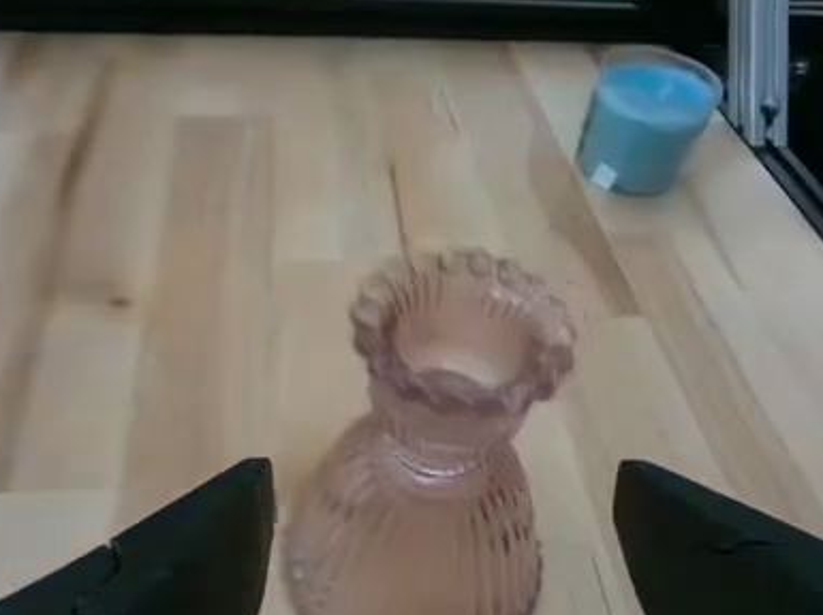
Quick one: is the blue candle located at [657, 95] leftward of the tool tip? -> No
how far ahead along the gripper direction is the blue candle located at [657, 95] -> 212 mm
